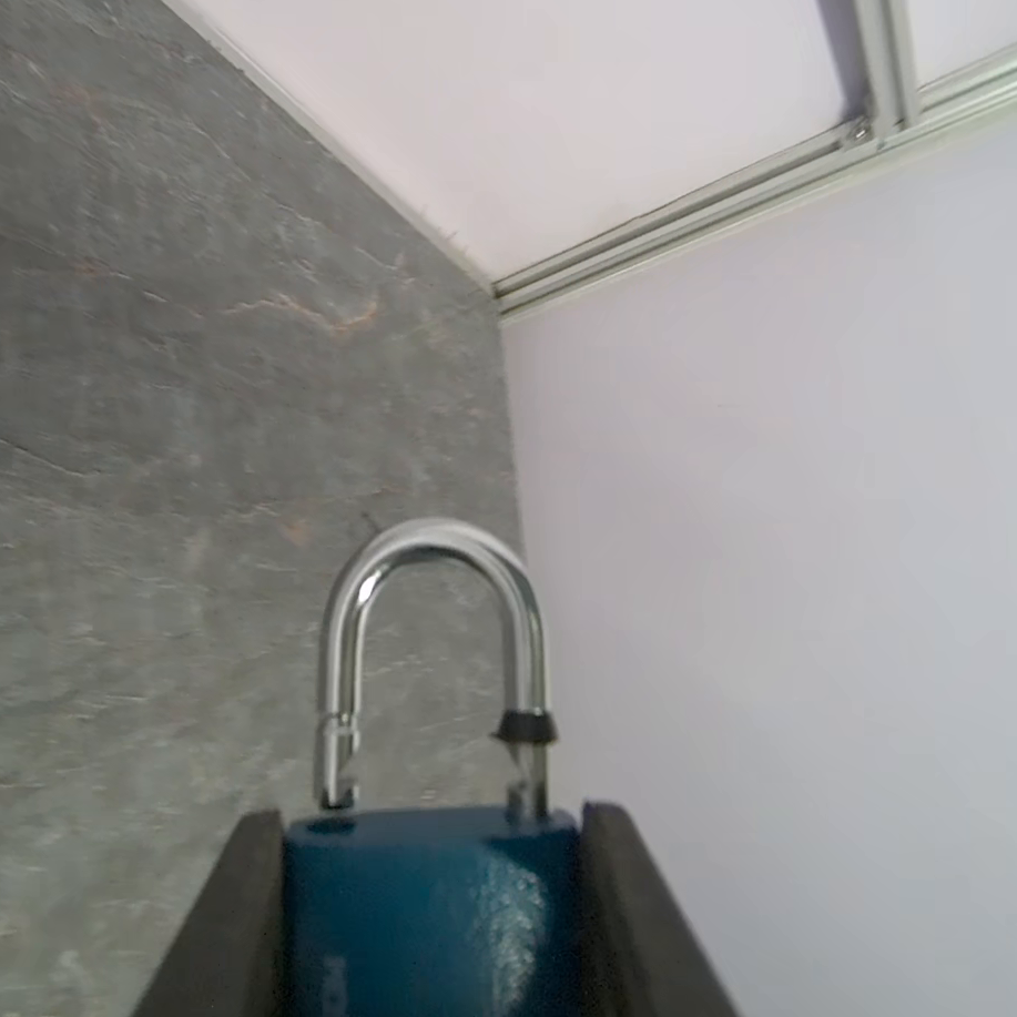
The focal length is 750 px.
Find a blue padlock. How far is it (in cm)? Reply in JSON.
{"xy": [428, 898], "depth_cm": 7.7}
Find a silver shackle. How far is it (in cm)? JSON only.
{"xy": [428, 538], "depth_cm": 10.2}
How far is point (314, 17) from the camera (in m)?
0.545
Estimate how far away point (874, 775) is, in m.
0.563
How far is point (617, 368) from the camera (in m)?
0.754
